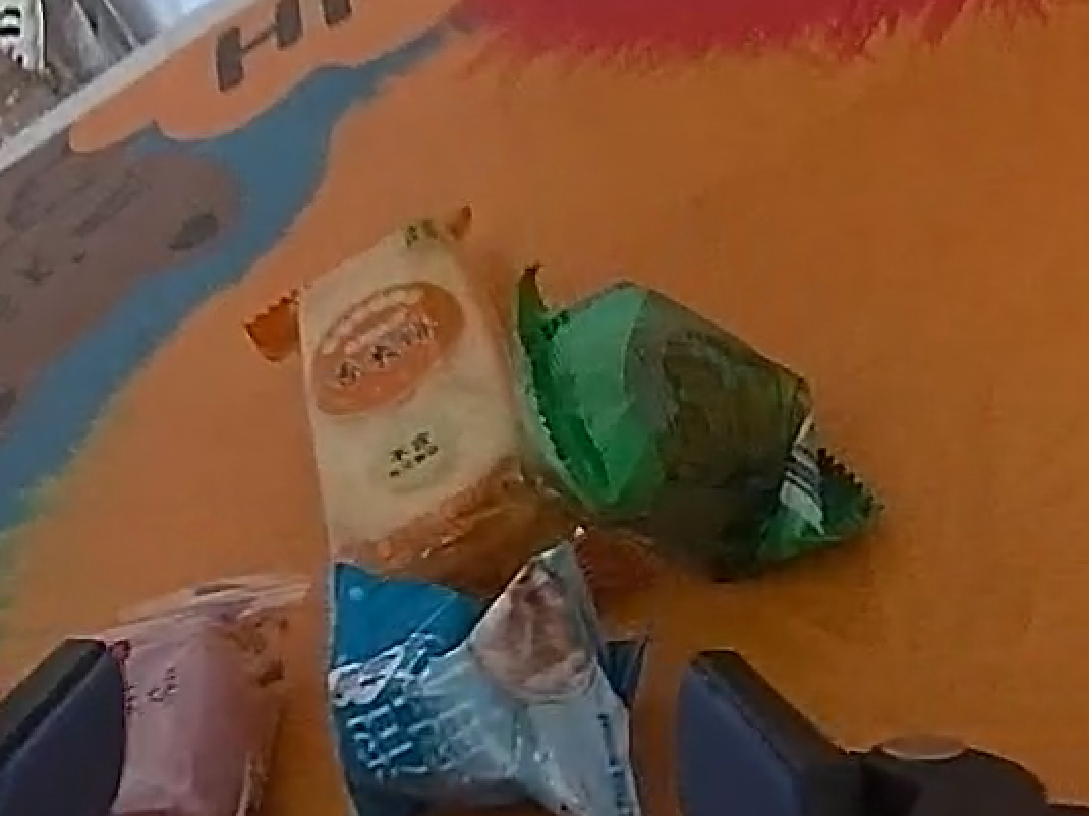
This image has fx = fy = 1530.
Query: If the green packet at (x=672, y=434) tows the blue snack packet at (x=456, y=701) behind it, which way is the pair heading in the image, left or right?
A) left
B) right
Result: B) right
Query: Which of the two gets the smaller horizontal pixel coordinate, the green packet at (x=672, y=434) or the blue snack packet at (x=456, y=701)?
A) the blue snack packet
B) the green packet
Result: A) the blue snack packet
Query: If you crop this photo a little at a time from the top edge, which of the green packet at (x=672, y=434) or the blue snack packet at (x=456, y=701) gets cut off first?
A) the blue snack packet
B) the green packet
Result: B) the green packet
Query: If a banner gradually covered the image from the top down, which of the blue snack packet at (x=456, y=701) or the green packet at (x=672, y=434) would be hidden first?
A) the green packet
B) the blue snack packet
Result: A) the green packet
